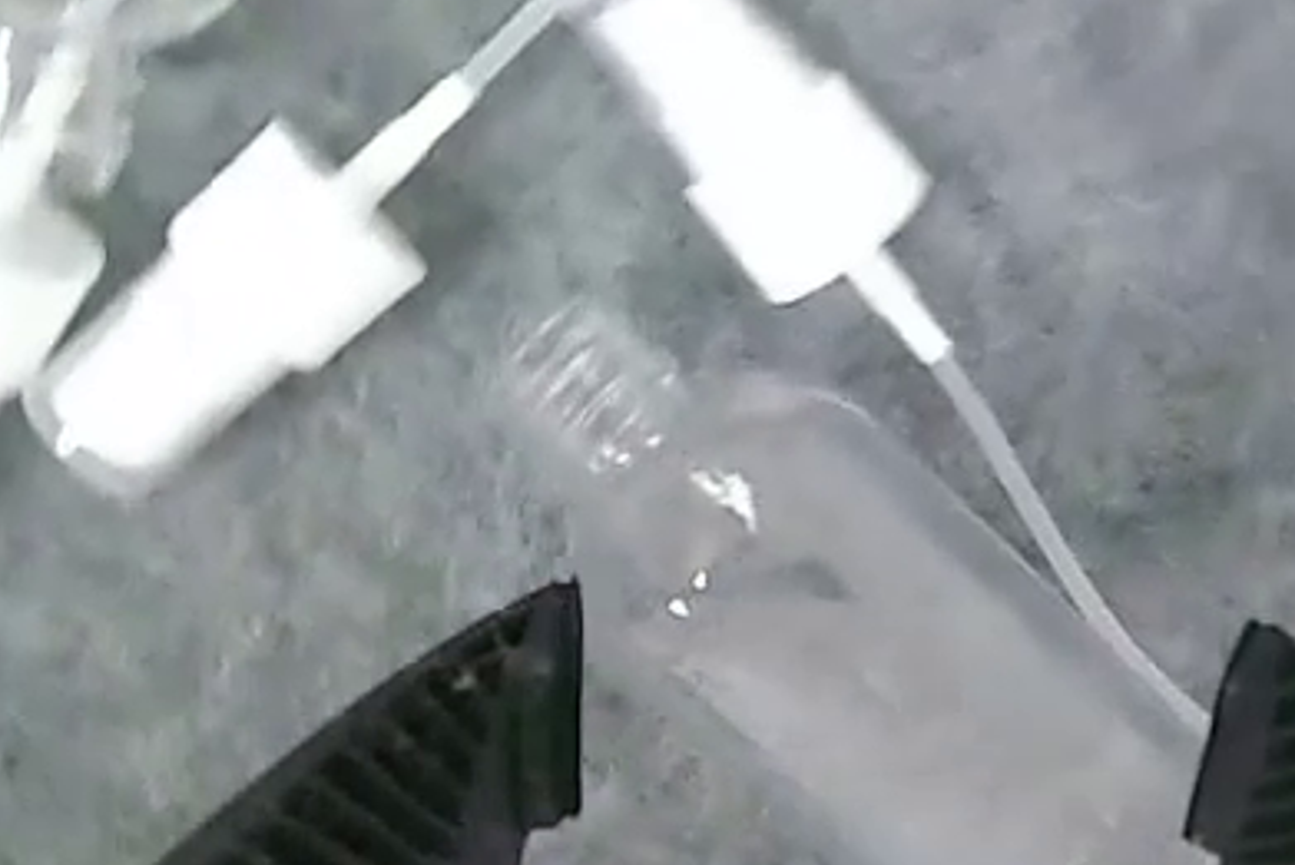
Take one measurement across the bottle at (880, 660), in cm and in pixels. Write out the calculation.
True size ≈ 4.5 cm
Edges: (775, 786), (988, 532)
Apparent size = √((988 - 775)² + (786 - 532)²) = 331 px
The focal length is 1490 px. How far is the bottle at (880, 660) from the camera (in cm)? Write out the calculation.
Depth = focal length · true size / apparent size = 1490 · 4.5 / 331 = 20.3 cm
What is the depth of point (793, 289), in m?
0.171
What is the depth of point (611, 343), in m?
0.185
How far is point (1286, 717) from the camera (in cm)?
11.5
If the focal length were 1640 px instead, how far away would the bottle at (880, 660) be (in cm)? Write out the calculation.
Depth = focal length · true size / apparent size = 1640 · 4.5 / 331 = 22.3 cm
